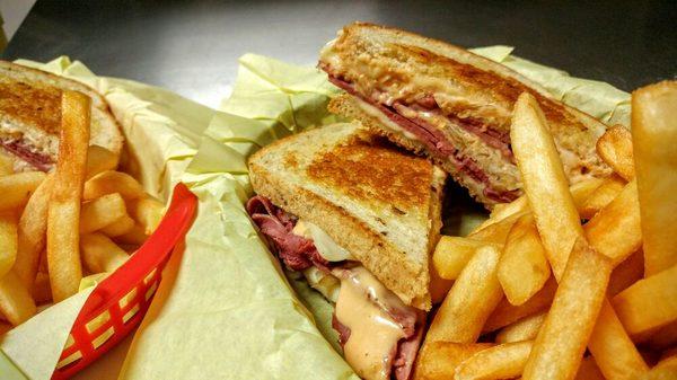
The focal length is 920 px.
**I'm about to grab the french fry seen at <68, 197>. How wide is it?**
1 centimetre.

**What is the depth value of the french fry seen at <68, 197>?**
34 centimetres.

